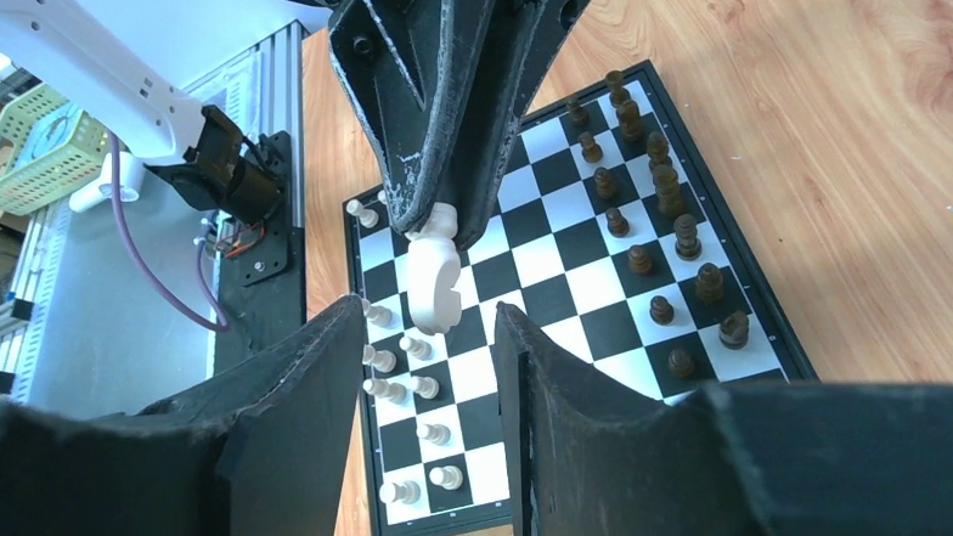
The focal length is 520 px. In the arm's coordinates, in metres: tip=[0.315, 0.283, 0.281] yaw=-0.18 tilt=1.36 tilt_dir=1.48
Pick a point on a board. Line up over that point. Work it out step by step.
Board: at (545, 263)
Spot straight below the gripper: (427, 310)
Error right in the image ≈ -0.018 m, after correcting for the viewing angle (in raw pixels, the point is right of the landing spot)
Error up in the image ≈ 0.122 m
Image right, in the arm's axes = (cos(yaw), sin(yaw)) = (cos(-0.18), sin(-0.18)) = (0.984, -0.179)
Image up, in the arm's axes = (-sin(yaw), cos(yaw)) = (0.179, 0.984)
Move = error right × image right + error up × image up = -0.018 × (0.984, -0.179) + 0.122 × (0.179, 0.984) = (0.004, 0.123) m
Target = tip + move = (0.315, 0.283) + (0.004, 0.123) = (0.319, 0.406) m
Distance to move = √(0.004² + 0.123²) = 0.123 m
Lined up before moving (within 0.02 m)? 0.123 ≥ 0.02, so no
